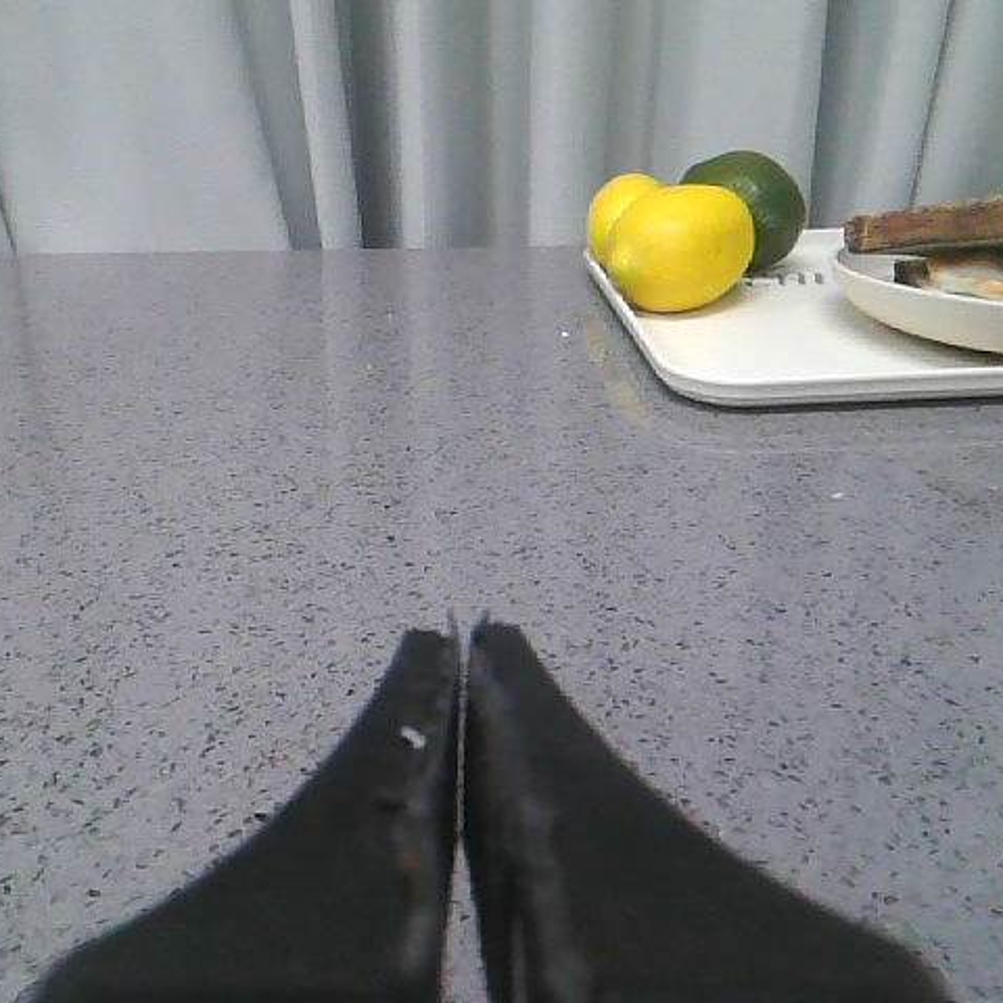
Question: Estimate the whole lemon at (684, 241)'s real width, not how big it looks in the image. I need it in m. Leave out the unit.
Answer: 0.073

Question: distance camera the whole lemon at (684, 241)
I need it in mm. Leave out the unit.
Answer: 501

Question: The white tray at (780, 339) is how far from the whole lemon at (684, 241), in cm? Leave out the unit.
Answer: 6.7

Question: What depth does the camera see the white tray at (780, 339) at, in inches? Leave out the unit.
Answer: 19.2

